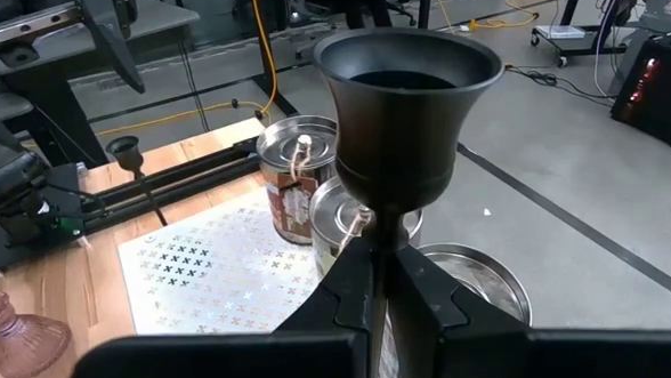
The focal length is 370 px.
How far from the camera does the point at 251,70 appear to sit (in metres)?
3.268

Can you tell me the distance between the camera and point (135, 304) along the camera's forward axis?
0.300m

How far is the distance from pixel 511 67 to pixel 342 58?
343.0 cm

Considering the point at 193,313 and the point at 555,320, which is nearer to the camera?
the point at 193,313

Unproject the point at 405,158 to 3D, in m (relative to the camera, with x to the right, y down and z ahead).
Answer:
(0.015, -0.007, 0.079)

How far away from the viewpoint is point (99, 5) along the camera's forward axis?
0.884 ft

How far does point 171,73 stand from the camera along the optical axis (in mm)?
3292

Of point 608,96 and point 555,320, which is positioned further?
point 608,96

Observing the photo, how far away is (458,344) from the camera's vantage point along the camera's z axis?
0.052 m

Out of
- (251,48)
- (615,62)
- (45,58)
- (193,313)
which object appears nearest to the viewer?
(193,313)

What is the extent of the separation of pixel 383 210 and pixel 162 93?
3.324 meters

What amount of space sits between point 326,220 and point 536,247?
1638mm

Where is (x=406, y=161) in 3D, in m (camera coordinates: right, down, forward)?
(0.016, -0.006, 0.080)

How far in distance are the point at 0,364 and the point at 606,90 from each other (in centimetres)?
336.7

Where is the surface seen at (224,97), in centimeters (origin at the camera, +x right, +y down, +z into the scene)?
(-86.4, -71.1, 290.2)

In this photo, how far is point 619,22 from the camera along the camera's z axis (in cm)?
311.0

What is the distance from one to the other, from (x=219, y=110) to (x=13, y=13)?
2.605m

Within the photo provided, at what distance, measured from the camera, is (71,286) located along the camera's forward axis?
51.0 cm

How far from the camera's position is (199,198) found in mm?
634

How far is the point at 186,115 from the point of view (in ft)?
8.858

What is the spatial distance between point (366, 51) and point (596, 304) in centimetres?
167.4

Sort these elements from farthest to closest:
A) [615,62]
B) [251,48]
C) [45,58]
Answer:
[251,48], [615,62], [45,58]

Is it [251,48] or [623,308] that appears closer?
[623,308]
